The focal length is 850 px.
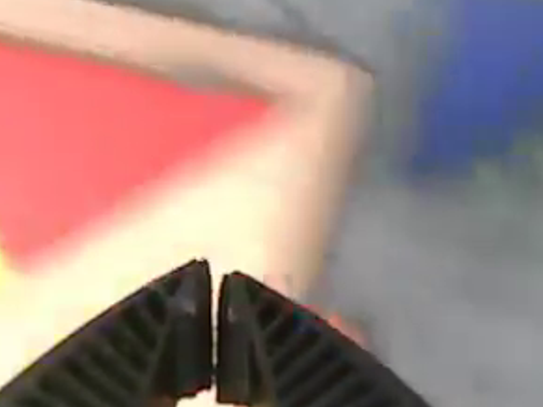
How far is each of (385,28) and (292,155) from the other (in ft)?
0.119

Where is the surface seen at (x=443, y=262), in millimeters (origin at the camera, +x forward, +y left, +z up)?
(202, -40, -14)

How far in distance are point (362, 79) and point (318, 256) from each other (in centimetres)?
4.3

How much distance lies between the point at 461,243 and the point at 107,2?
0.100 meters

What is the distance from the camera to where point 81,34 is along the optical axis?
186mm

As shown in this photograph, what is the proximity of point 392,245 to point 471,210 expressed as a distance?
0.020 meters

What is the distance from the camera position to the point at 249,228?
196 millimetres

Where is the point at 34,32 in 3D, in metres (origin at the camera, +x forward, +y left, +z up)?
(0.187, 0.053, 0.038)

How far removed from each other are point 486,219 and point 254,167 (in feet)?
0.183

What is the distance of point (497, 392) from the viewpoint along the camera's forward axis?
20.7 centimetres

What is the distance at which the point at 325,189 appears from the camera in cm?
19.3

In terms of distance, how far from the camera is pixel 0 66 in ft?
0.615

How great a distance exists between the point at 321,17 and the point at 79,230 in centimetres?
7.5

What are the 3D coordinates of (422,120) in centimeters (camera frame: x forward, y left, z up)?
(19.2, -3.4, 1.9)

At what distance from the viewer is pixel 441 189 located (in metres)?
0.198

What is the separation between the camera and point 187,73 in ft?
0.614

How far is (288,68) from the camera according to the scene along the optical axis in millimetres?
187

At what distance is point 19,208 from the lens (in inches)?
7.62
